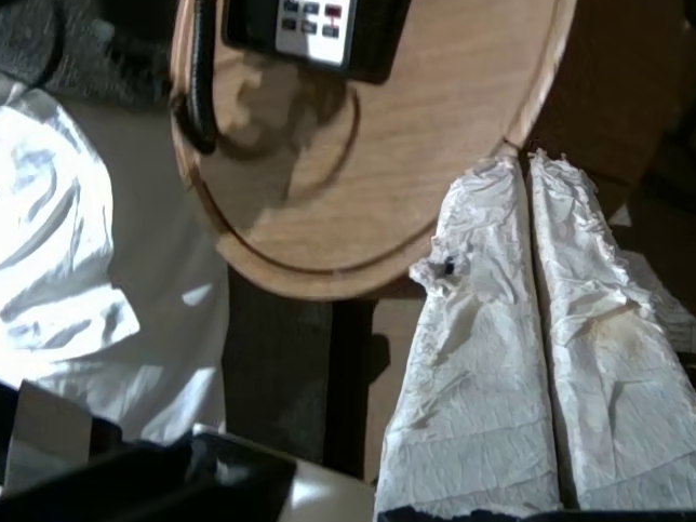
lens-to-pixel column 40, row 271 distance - 0.846 m.
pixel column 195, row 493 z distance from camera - 0.359 m.
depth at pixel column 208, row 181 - 0.590 m.
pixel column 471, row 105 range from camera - 0.385 m.
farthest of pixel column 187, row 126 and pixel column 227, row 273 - Pixel column 227, row 273.
